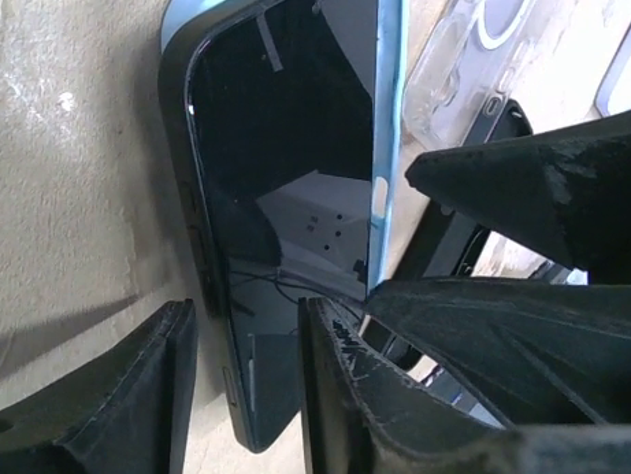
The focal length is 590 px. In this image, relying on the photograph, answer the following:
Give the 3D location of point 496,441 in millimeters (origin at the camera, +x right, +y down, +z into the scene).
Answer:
(10, 12, 35)

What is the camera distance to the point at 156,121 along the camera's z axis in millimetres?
129

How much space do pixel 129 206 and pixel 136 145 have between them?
0.59 inches

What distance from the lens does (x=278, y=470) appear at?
28.4 centimetres

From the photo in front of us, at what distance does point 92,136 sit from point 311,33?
5.7cm

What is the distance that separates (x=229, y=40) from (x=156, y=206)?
0.045 metres

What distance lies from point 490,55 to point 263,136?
0.157 meters

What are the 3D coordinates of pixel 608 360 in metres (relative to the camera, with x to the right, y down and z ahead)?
(0.074, 0.031, 0.155)

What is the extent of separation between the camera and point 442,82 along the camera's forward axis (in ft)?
0.759

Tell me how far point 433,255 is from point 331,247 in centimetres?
11.3

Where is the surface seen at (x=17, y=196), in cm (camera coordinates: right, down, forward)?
(-5.8, -0.8, 11.0)

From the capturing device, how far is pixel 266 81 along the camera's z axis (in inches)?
5.19

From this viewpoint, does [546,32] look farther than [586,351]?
Yes

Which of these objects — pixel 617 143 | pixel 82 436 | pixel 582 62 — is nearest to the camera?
pixel 82 436

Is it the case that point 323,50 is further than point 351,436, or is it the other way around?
point 323,50

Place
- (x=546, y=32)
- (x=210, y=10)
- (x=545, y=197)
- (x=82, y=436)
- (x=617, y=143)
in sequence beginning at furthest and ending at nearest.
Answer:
(x=546, y=32), (x=545, y=197), (x=617, y=143), (x=210, y=10), (x=82, y=436)

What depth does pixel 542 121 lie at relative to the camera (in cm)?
37.2

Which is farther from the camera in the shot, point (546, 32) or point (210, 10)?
point (546, 32)

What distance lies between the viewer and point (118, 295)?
0.144 m

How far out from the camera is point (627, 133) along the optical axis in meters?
0.183

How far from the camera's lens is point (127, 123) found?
0.123 metres

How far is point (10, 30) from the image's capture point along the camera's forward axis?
9.5 cm

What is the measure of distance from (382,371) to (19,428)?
54 mm
